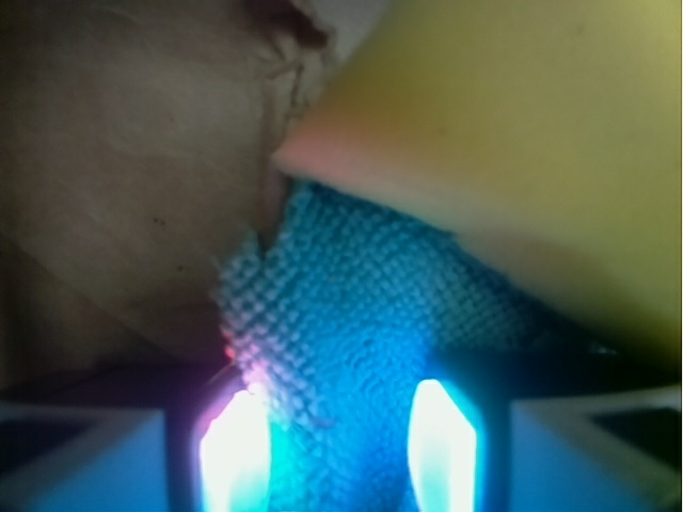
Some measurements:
Point (311,149) has a depth from the camera of 70 millimeters.
